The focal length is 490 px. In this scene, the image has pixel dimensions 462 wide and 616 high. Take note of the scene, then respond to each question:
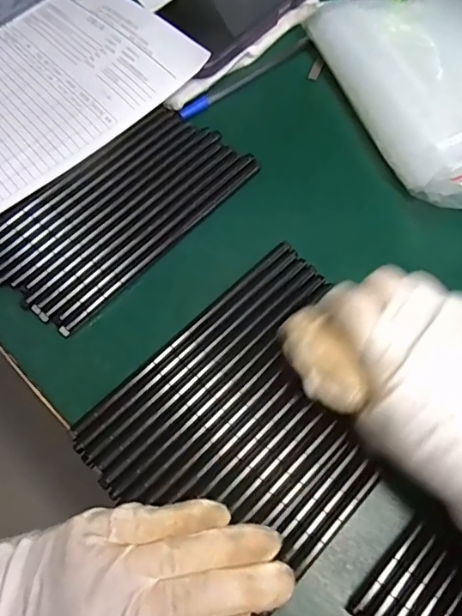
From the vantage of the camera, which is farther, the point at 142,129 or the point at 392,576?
the point at 142,129

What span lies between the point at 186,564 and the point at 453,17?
0.43 m

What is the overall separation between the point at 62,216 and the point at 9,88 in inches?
5.59

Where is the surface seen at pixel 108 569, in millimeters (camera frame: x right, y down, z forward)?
(-55, 118, 223)

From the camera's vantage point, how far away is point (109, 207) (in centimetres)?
33.4

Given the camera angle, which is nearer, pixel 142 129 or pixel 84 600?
pixel 84 600

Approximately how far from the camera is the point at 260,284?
1.010ft

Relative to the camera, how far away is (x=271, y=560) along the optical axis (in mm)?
236

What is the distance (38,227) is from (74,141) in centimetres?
7.3

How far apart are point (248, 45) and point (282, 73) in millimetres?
34

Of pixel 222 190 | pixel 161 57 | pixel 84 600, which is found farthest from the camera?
pixel 161 57

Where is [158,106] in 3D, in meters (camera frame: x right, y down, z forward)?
(-0.054, -0.149, 0.366)

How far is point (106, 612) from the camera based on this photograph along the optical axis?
0.22 meters

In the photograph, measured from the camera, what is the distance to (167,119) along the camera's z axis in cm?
36.5

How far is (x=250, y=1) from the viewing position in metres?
0.41

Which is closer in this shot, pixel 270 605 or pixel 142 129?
pixel 270 605

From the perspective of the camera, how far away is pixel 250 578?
228 millimetres

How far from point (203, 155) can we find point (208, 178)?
0.81 inches

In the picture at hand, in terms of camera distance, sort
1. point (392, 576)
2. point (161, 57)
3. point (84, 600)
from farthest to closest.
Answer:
1. point (161, 57)
2. point (392, 576)
3. point (84, 600)

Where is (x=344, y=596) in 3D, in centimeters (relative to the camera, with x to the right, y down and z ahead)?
(5.6, 14.1, 24.2)

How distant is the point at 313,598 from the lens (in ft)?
0.79

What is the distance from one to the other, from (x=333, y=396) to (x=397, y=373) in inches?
1.26

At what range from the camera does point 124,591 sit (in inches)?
8.64
